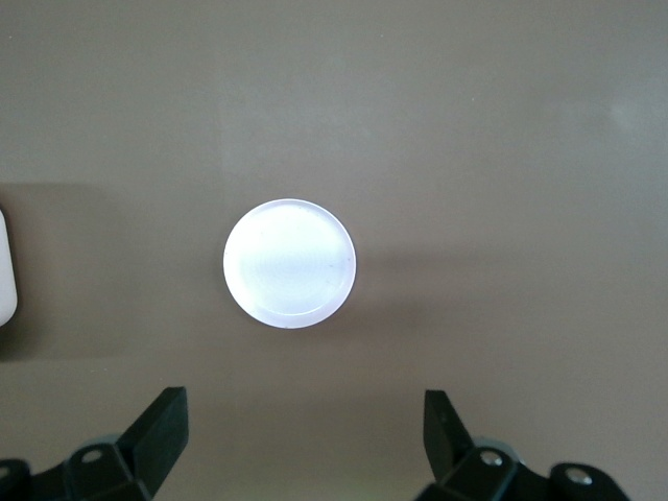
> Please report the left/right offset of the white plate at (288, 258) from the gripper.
Approximately 5.4 cm left.
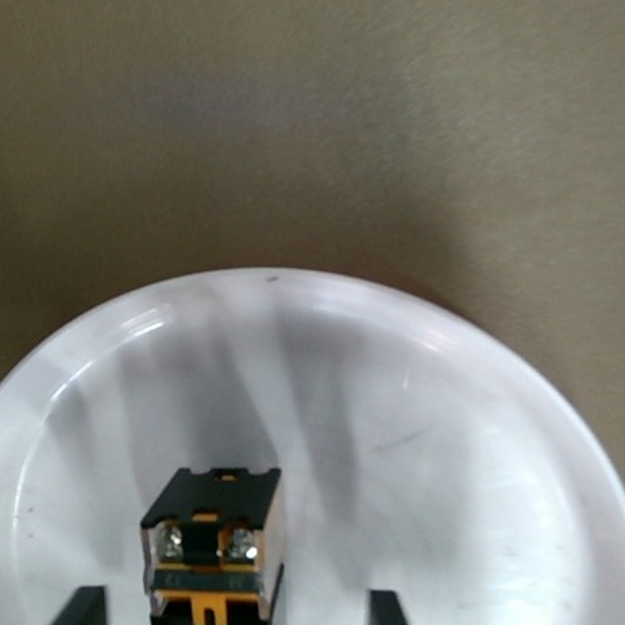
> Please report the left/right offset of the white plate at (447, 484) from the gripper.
Approximately 5.4 cm right.
